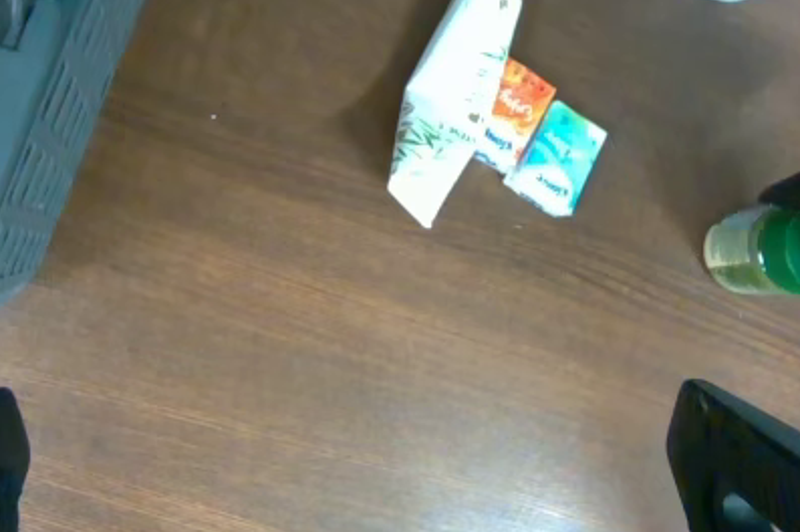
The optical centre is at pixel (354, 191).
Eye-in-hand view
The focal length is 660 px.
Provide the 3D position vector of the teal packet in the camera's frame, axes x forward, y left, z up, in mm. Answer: 488, -146, 11
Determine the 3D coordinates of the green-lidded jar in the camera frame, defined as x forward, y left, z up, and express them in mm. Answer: 450, -295, -41
